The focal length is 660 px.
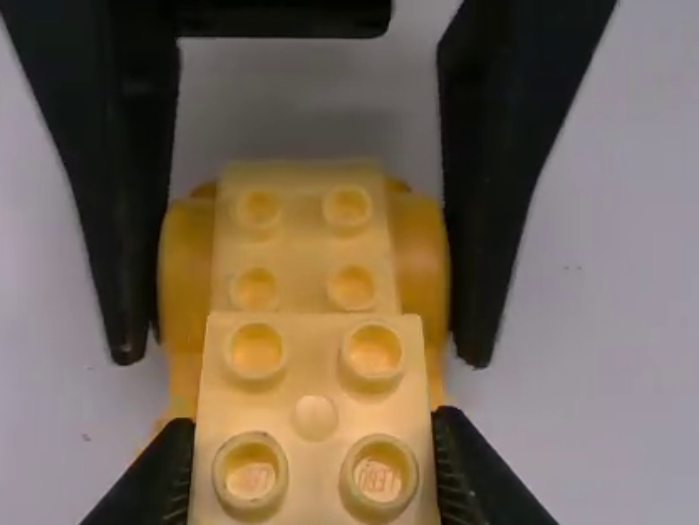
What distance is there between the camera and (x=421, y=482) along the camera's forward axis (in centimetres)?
8.6

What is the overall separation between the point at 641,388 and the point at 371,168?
0.081 metres

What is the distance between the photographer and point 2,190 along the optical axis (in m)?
0.166

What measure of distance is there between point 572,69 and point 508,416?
77mm

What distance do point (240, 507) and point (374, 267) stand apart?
1.83 inches

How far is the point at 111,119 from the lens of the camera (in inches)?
4.06

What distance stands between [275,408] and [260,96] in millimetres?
119

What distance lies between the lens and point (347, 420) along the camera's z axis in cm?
9.1

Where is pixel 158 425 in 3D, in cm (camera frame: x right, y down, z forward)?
(-3.3, 2.8, 11.3)

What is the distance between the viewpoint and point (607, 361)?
0.154m

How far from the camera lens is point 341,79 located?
7.55 inches

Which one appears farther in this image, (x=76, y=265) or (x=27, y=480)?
(x=76, y=265)

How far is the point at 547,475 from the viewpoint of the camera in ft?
0.463

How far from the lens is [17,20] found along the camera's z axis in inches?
3.75

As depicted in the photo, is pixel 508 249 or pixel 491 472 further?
pixel 508 249

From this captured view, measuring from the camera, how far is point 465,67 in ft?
0.410

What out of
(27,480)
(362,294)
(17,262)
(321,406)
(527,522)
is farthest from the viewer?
(17,262)

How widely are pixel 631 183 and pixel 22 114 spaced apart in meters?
0.170

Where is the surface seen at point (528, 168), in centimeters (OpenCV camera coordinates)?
(3.0, -1.6, 11.0)

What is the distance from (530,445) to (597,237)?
0.190 ft

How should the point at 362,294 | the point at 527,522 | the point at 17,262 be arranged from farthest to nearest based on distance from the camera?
1. the point at 17,262
2. the point at 362,294
3. the point at 527,522

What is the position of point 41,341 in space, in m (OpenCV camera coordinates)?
(-0.071, 0.018, 0.147)

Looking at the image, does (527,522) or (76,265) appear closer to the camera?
(527,522)
